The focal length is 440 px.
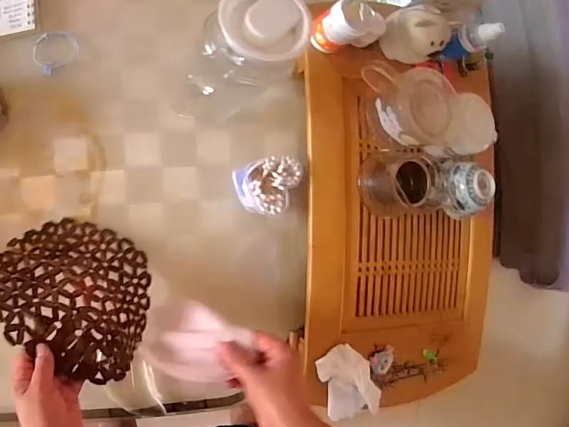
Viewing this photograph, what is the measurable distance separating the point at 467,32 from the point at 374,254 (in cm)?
33.8

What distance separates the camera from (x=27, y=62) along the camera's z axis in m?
0.47

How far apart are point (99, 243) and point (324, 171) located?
0.958 ft

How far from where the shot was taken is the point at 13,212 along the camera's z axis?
1.543ft

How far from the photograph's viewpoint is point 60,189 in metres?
0.49

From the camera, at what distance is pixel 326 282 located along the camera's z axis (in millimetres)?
561

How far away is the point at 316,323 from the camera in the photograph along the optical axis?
0.56m

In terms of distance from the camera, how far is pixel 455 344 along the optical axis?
0.65 m

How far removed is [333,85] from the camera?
55.0 cm

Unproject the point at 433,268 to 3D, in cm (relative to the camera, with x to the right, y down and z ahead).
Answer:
(22.3, 7.4, 62.8)

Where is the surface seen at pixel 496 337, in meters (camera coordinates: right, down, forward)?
(0.785, 0.412, 1.426)

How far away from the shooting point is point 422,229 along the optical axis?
2.021 ft

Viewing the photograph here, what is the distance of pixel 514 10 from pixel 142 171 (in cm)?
116.7

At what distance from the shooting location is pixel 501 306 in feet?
4.73

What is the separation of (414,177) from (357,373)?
10.80 inches

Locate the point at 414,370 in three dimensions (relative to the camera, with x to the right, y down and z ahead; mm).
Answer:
(207, 229, 625)

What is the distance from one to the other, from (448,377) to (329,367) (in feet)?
0.81
